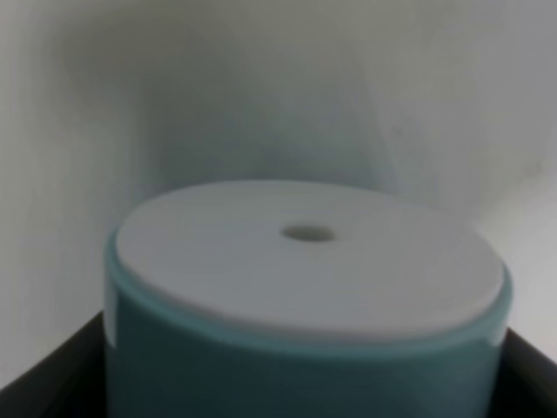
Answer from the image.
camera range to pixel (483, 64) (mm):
132
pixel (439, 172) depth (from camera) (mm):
140
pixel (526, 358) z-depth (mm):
93
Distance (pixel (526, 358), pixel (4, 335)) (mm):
138
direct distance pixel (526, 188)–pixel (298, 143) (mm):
61
